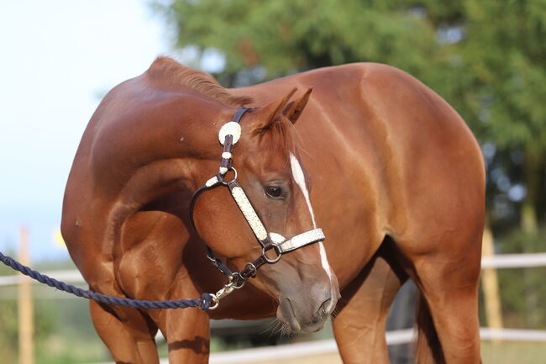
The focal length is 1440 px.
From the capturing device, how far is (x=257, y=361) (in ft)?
49.4

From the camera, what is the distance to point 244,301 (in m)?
6.46

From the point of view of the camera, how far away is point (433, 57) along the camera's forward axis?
23.3 m

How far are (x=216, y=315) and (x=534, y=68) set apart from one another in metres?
15.4

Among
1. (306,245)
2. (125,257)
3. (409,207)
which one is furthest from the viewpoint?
(409,207)

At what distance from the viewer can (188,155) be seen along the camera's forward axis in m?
5.41

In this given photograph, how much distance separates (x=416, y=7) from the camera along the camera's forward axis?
25.2 m

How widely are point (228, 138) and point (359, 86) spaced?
242 centimetres

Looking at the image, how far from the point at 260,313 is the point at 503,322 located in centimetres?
1519

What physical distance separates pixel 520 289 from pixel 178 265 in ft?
51.2

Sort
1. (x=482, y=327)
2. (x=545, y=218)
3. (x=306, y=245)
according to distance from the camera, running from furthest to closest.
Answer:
1. (x=545, y=218)
2. (x=482, y=327)
3. (x=306, y=245)

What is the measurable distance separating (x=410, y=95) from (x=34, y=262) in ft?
34.3

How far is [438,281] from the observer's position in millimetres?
7121

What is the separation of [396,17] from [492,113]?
2398mm

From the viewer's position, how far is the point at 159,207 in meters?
6.04

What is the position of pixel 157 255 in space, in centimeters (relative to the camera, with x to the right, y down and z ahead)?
(-48, 31, 601)

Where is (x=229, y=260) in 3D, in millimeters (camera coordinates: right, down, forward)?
(-161, 290, 5336)

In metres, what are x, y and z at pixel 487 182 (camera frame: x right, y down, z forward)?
(3.88, 0.02, 25.95)

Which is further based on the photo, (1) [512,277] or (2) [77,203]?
(1) [512,277]

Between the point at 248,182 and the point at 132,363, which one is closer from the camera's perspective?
the point at 248,182

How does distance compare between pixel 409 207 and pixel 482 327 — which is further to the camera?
pixel 482 327

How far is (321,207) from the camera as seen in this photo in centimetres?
666

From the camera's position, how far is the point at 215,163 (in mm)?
5230
